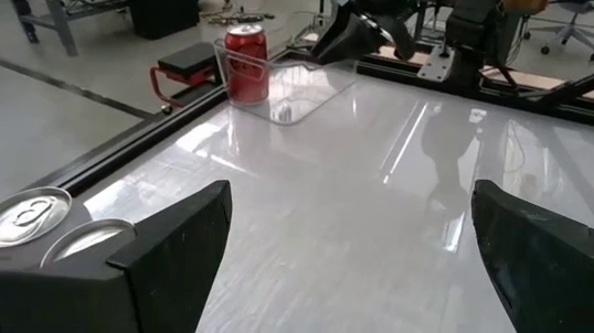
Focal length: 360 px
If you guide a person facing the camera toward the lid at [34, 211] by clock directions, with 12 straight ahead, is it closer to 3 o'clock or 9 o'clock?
3 o'clock
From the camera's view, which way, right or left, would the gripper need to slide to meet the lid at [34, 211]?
left
